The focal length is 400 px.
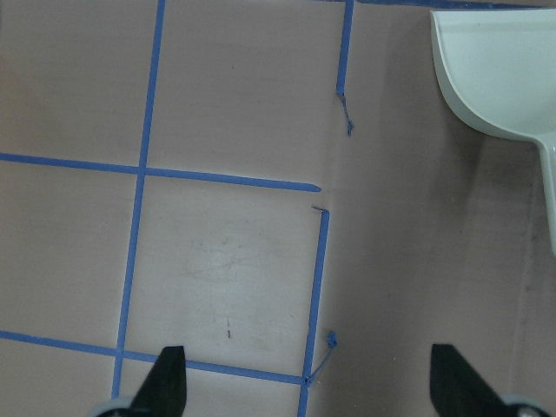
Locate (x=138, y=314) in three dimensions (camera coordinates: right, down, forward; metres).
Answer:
(-0.181, 0.133, 0.516)

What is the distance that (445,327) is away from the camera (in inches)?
18.86

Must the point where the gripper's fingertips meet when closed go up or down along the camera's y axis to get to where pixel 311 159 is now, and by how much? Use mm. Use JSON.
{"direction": "up", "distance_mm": 120}

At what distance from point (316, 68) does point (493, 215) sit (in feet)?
0.906

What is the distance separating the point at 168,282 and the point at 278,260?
0.143 meters

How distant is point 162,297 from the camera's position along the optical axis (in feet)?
1.683

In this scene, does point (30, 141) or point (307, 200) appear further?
point (30, 141)

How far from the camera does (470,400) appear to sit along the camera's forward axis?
0.380 ft

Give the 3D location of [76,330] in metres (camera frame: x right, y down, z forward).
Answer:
(-0.266, 0.157, 0.523)

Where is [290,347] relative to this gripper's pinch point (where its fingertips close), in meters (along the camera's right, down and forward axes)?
(0.000, 0.112, 0.336)

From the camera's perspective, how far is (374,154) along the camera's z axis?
0.491 m

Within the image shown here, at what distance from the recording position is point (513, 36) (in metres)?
0.477

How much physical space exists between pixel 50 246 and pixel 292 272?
1.047 ft

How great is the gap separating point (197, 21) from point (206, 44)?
0.108ft

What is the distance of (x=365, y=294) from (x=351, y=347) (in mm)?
68

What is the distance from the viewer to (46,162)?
1.741 ft

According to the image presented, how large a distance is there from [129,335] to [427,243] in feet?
1.284

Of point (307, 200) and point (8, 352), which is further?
point (8, 352)

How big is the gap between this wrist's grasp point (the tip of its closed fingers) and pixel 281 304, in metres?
0.343

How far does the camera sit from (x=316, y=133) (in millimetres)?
498

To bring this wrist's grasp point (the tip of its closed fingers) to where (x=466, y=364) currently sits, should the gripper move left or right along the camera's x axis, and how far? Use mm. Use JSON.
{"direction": "right", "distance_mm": 47}

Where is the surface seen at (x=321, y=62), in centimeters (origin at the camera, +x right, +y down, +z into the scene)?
(5.0, -18.4, 49.9)

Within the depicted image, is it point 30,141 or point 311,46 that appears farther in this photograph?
point 30,141

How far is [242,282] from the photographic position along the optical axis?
0.504m

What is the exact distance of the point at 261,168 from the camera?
19.84 inches
